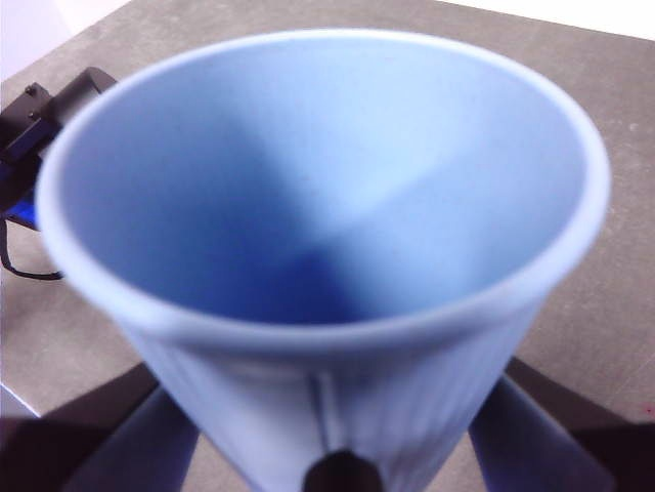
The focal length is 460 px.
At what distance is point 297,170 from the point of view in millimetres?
120

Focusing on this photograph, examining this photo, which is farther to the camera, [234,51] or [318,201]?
[318,201]

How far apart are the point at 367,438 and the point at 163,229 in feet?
0.198

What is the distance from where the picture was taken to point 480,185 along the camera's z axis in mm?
101

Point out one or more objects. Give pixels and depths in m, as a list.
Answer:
- blue ribbed cup (328, 257): 0.136 m

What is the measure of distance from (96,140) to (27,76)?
0.835 m

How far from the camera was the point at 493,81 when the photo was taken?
91mm

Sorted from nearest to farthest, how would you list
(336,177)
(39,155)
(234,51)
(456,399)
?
(456,399)
(234,51)
(336,177)
(39,155)

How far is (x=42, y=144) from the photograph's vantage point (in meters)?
0.351

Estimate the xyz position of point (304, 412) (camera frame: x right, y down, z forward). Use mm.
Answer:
(-4, 23, 63)

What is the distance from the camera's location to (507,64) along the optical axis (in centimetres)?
8.8

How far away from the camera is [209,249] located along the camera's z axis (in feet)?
0.376

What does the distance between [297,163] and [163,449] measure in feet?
0.260

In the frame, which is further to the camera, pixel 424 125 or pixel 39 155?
pixel 39 155

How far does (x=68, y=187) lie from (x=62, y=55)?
0.863 metres

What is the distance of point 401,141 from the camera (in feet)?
0.368

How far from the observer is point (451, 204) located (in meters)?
0.110

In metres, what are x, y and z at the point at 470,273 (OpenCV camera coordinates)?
(0.032, 0.007, 0.110)
